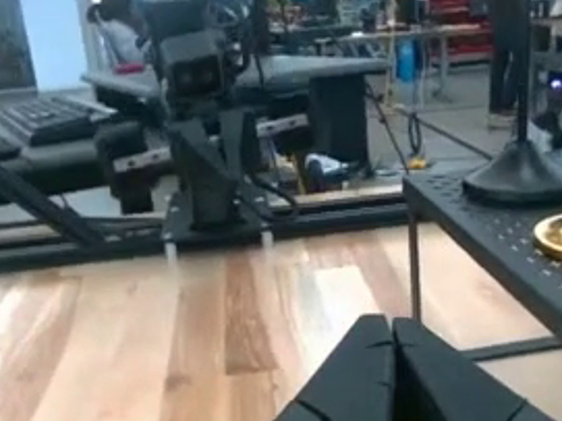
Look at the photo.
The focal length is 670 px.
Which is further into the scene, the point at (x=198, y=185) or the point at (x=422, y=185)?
The point at (x=198, y=185).
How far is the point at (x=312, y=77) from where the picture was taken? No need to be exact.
1.18 meters.
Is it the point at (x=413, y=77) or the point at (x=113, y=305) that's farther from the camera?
The point at (x=413, y=77).
